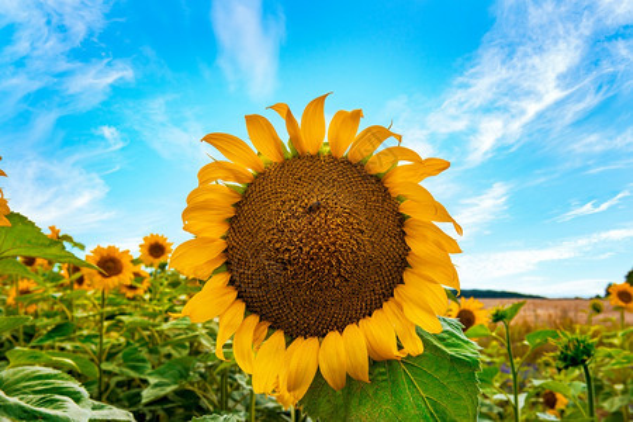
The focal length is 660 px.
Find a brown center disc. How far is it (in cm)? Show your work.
Location: (315, 245)
Endpoints: (251, 311), (379, 180)
Apparent size = √((379 − 251)² + (311 − 180)²) = 183 px
Physical size ≈ 15.9 cm
Depth = focal length × physical size ÷ apparent size = 660 × 15.9 ÷ 183 = 57.3 cm
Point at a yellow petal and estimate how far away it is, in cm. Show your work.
Location: (415, 170)
Endpoints: (383, 179), (449, 163)
Apparent size = √((449 − 383)² + (179 − 163)²) = 68 px
Physical size ≈ 5.8 cm
Depth = focal length × physical size ÷ apparent size = 660 × 5.8 ÷ 68 = 56.3 cm
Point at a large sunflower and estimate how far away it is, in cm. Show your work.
Location: (315, 251)
Endpoints: (307, 107), (335, 388)
Apparent size = √((335 − 307)² + (388 − 107)²) = 282 px
Physical size ≈ 24.7 cm
Depth = focal length × physical size ÷ apparent size = 660 × 24.7 ÷ 282 = 57.8 cm
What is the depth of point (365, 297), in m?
0.575
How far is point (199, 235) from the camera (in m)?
0.598
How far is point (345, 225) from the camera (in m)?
0.567
